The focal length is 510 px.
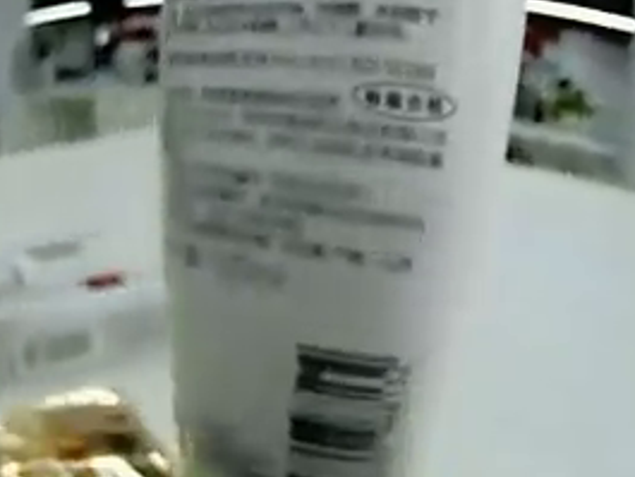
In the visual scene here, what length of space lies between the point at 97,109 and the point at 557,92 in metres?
4.062

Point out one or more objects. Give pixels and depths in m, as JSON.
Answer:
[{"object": "white tube", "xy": [341, 109], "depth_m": 0.058}, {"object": "gold packet", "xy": [56, 459], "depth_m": 0.134}]

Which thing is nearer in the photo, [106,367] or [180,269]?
[180,269]

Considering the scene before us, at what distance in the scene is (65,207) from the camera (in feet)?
1.341

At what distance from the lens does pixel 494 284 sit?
1.018 feet

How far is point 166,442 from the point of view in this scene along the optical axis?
0.151 m

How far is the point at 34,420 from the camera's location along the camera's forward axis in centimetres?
15.0

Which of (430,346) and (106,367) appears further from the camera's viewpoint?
(106,367)

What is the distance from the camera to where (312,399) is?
7.1 cm

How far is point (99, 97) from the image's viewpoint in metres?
2.861

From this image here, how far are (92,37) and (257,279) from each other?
545.1cm

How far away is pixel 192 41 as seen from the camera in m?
0.064

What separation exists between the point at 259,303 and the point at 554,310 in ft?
0.841

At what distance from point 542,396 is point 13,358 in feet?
0.689

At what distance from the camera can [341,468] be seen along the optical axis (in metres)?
0.073

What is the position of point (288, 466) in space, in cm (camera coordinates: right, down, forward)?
(-0.4, 3.6, 7.5)

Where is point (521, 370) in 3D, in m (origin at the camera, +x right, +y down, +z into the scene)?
(0.093, 0.058, 0.212)

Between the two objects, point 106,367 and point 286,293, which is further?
point 106,367
